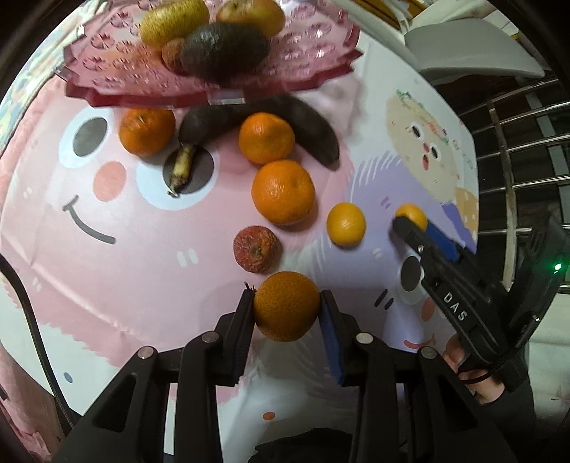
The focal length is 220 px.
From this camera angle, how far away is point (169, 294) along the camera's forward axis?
5.70 inches

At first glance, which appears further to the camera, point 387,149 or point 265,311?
point 387,149

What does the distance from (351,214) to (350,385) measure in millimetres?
125

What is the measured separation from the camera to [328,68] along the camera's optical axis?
0.385 feet

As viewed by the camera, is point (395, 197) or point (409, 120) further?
point (409, 120)

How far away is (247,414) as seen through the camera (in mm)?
158

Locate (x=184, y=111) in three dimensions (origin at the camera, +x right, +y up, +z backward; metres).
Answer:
(-0.085, 0.111, -0.149)

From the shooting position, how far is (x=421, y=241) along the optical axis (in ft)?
0.507

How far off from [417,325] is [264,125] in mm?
272

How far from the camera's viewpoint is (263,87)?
3.96 inches

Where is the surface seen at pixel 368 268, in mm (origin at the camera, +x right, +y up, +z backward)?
(80, -26, -198)

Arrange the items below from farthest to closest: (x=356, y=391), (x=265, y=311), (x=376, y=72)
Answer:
(x=376, y=72) → (x=356, y=391) → (x=265, y=311)

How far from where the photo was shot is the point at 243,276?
163 millimetres

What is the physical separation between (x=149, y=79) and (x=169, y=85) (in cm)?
2.3

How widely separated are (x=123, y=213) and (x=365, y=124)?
25.0 cm

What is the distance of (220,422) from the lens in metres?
0.149

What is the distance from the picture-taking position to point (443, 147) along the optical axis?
0.261m

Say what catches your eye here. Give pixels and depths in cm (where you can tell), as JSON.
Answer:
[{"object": "black cable", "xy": [25, 303]}, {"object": "yellow citrus", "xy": [346, 224], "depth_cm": 16.2}, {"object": "wrinkled reddish fruit", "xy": [257, 248], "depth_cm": 14.1}, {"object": "blackened banana", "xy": [314, 132], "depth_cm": 16.0}, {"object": "small orange tangerine", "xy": [286, 311], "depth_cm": 10.0}, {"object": "pink glass fruit dish", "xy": [118, 78]}]
